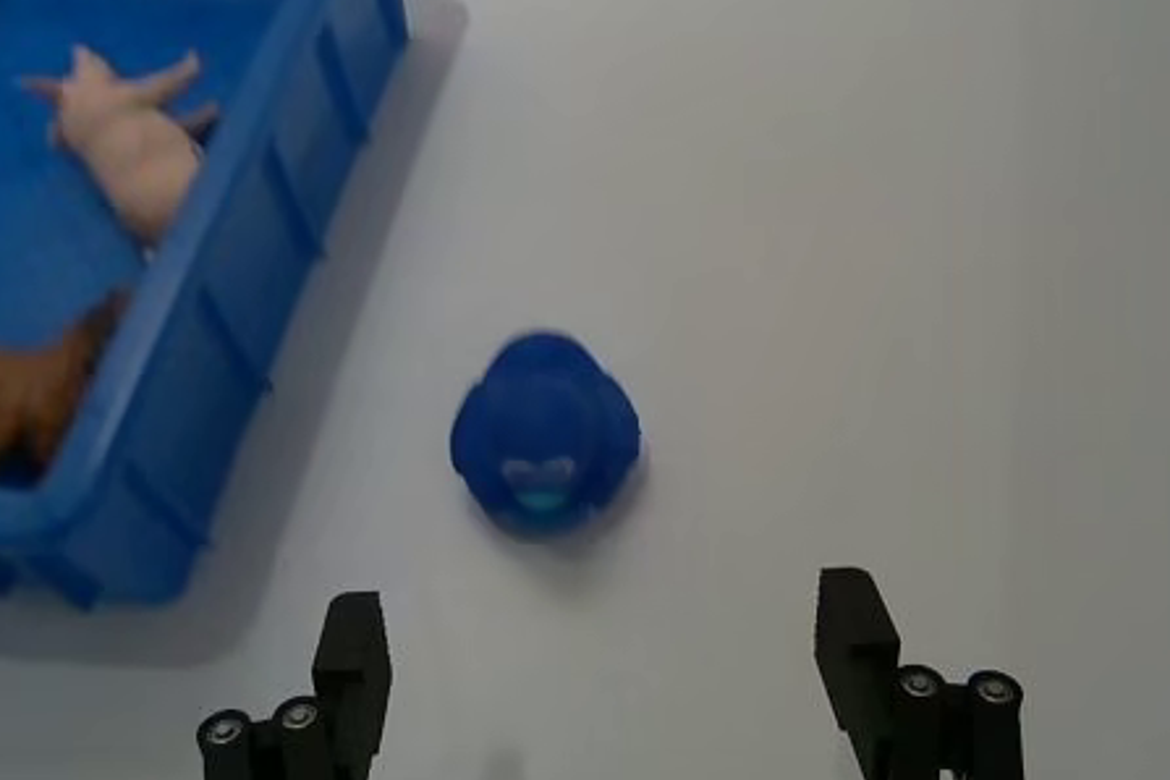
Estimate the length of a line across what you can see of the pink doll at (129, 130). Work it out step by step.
Actual span ≈ 4.7 cm
Edges: (85, 168), (200, 72)
Apparent span = √((200 - 85)² + (168 - 72)²) = 150 px
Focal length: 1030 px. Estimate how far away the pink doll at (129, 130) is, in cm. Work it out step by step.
Distance = focal length · actual span / apparent span = 1030 · 4.7 / 150 = 32.3 cm
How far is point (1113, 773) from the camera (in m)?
0.23
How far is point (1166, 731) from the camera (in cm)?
23.0
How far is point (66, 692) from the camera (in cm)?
24.6
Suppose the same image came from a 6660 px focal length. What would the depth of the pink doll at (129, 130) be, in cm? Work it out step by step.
Distance = focal length · actual span / apparent span = 6660 · 4.7 / 150 = 208.7 cm
